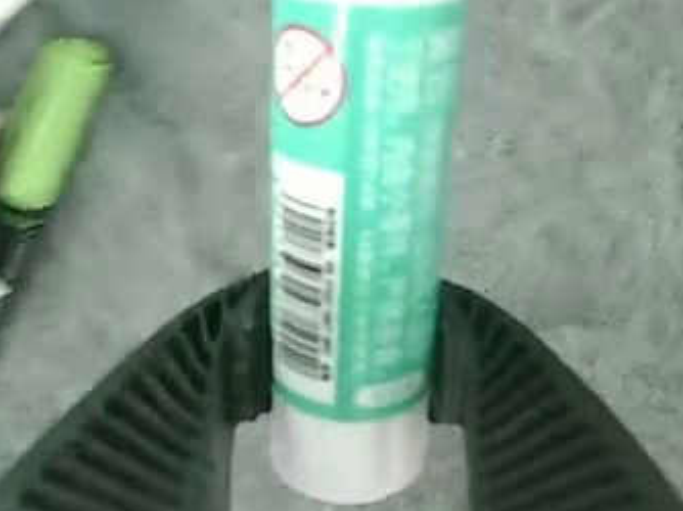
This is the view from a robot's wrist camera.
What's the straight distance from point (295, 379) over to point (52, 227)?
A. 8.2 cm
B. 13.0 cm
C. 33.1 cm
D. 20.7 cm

B. 13.0 cm

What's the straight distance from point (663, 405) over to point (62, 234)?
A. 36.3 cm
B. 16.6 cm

B. 16.6 cm

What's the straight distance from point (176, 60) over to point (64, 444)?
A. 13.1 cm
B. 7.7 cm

A. 13.1 cm

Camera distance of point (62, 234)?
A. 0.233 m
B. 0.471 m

A. 0.233 m

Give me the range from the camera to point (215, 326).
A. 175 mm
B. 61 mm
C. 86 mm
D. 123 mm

D. 123 mm

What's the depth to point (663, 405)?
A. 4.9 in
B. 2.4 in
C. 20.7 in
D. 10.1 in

D. 10.1 in

